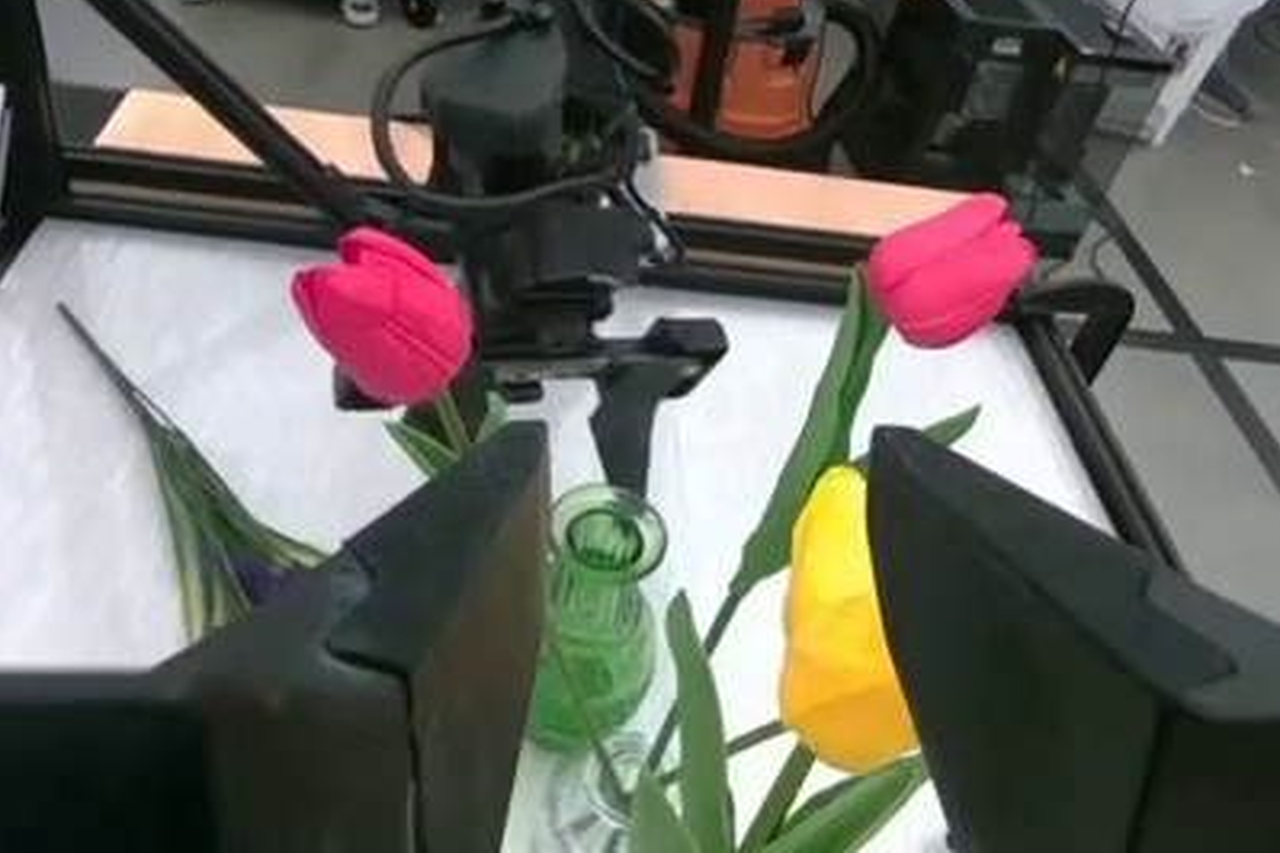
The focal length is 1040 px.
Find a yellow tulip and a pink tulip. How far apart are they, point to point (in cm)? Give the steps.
Yellow tulip: at (845, 713), depth ~ 19.1 cm
Pink tulip: at (951, 261), depth ~ 28.9 cm
Gap across the image ~ 9.9 cm
Depth gap = 28.9 - 19.1 = 9.8 cm
Straight-line distance = sqrt(gap across the image**2 + depth gap**2) = sqrt(9.9**2 + 9.8**2) = 13.9 cm
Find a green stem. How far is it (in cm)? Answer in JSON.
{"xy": [781, 800], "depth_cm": 23.6}
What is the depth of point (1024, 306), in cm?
78.7
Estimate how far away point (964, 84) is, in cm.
223.4
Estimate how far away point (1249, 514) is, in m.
1.911
